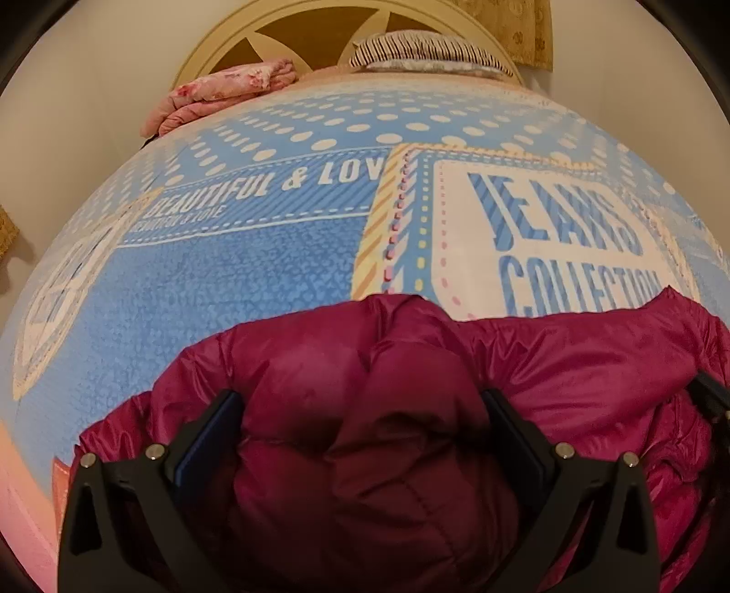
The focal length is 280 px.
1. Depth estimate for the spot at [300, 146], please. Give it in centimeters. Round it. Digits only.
28
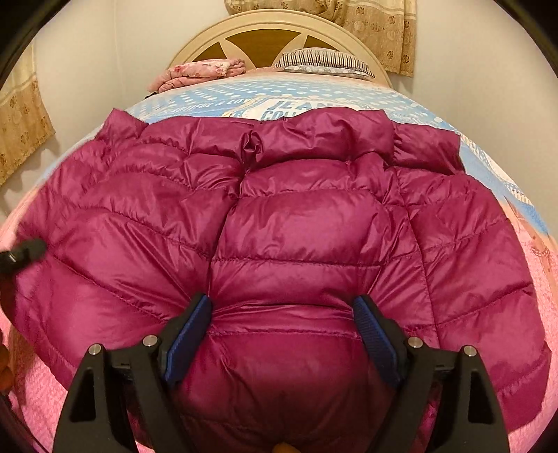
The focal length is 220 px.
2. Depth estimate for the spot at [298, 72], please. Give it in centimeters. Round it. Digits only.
99
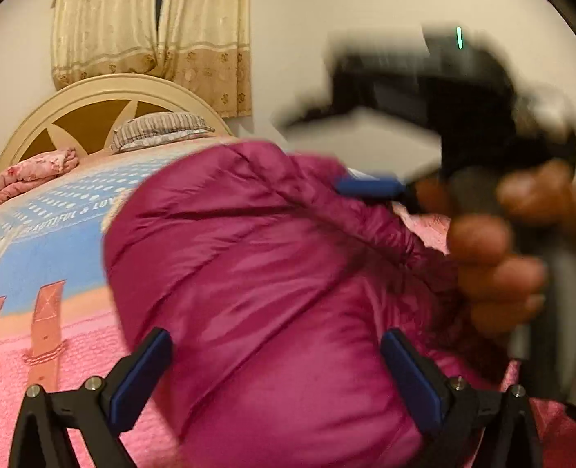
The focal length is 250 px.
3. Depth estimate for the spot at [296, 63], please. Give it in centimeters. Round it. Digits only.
170
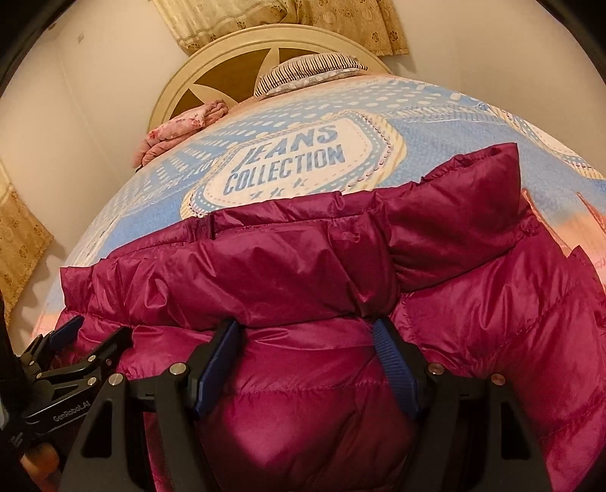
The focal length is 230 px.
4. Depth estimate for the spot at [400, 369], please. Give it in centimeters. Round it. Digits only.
7
